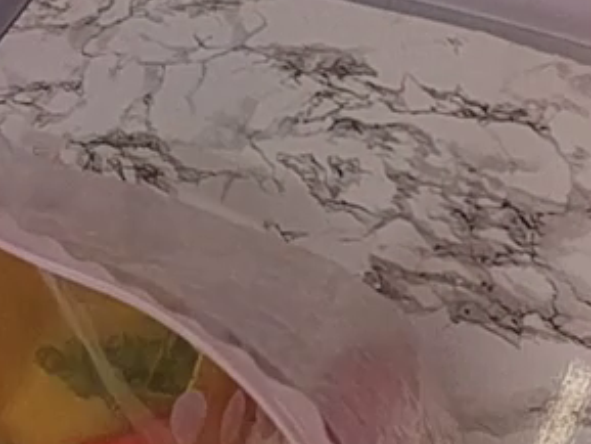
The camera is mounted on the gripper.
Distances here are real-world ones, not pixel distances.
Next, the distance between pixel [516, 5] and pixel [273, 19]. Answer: roughly 21.1 cm
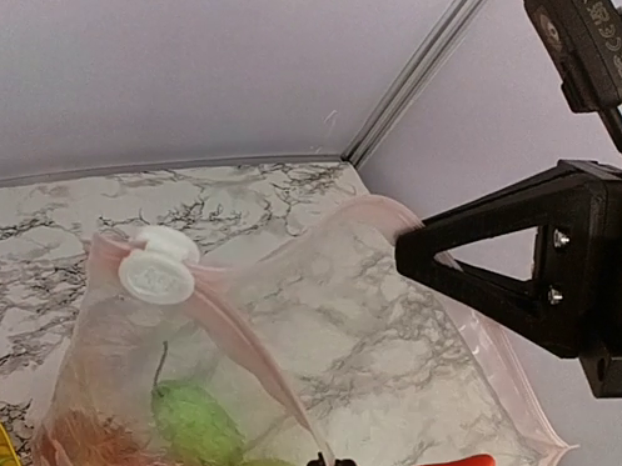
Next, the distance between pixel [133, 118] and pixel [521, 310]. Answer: roughly 51.8 cm
